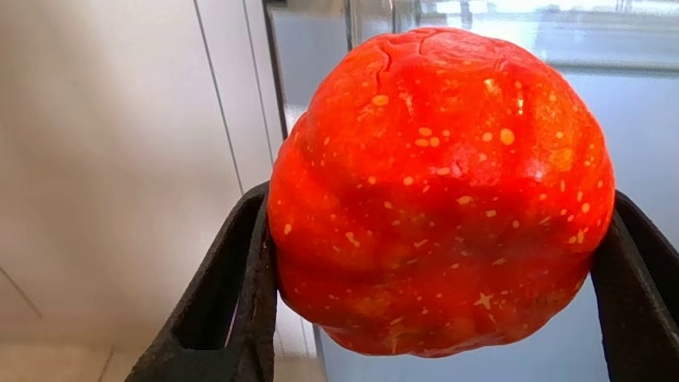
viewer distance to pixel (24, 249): 88 centimetres.
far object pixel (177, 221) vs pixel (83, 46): Pixel (177, 221).
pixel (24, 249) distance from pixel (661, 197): 94 centimetres.
